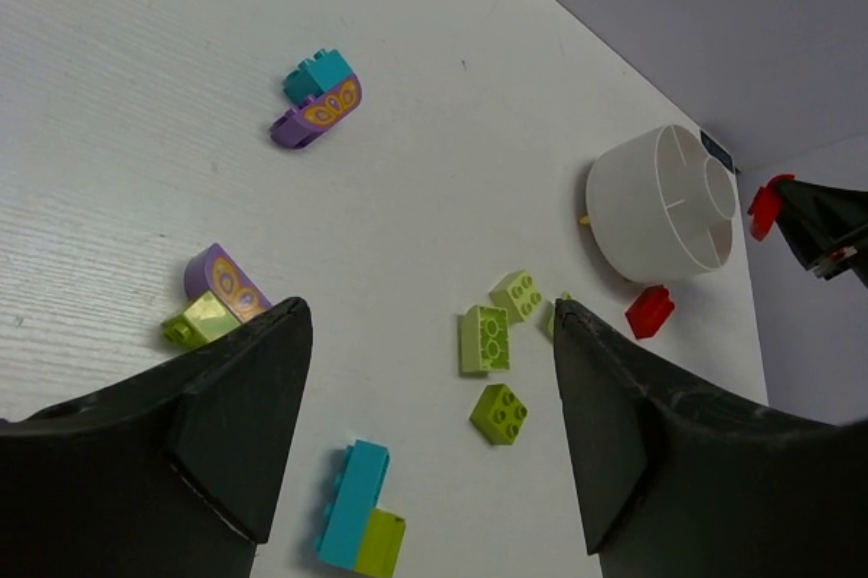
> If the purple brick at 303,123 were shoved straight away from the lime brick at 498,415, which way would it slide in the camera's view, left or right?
left
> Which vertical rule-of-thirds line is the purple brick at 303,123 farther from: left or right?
right
